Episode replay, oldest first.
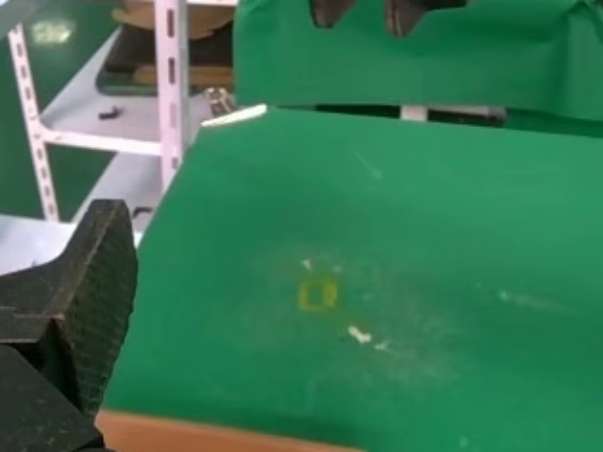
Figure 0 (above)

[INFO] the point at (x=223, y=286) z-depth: 27.0 in
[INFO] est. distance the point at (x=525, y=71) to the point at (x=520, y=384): 34.0 in
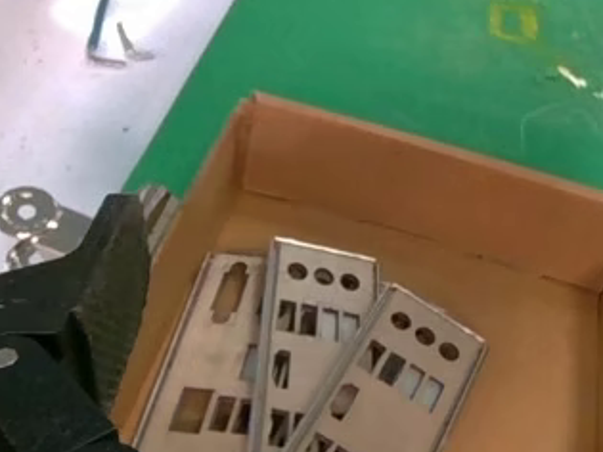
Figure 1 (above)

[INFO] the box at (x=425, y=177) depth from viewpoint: 13.8 in
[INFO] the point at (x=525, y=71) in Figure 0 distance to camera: 53.4 in
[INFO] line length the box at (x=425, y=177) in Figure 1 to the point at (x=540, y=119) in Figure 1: 5.0 in
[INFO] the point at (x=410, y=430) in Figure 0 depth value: 22.5 in
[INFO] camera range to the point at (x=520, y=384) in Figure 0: 23.8 in
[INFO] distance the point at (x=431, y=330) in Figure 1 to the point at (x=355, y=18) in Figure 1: 8.8 in
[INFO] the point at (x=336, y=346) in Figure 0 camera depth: 24.9 in
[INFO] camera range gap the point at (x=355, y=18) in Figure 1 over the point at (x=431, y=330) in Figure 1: 6.0 in
